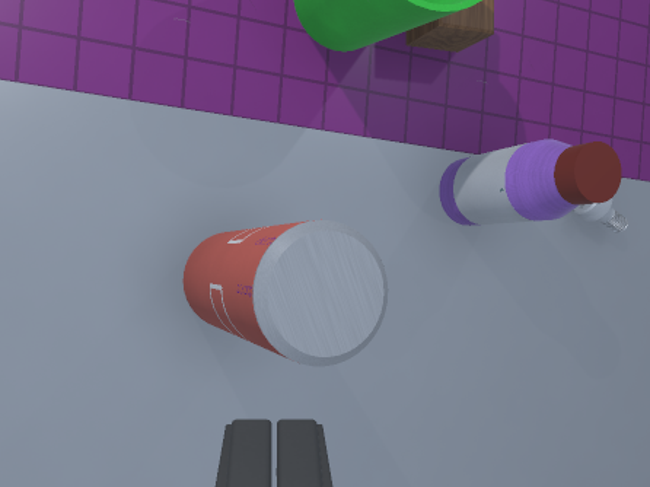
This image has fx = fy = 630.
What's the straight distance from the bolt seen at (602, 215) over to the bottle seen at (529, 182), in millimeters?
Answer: about 124 mm
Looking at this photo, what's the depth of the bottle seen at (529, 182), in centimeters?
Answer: about 33.3 cm
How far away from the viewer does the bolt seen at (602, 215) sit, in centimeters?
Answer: about 42.9 cm
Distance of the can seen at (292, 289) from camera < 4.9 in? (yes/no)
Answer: no
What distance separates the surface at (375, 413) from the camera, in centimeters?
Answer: about 38.1 cm
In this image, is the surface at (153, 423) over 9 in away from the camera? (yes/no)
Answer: yes
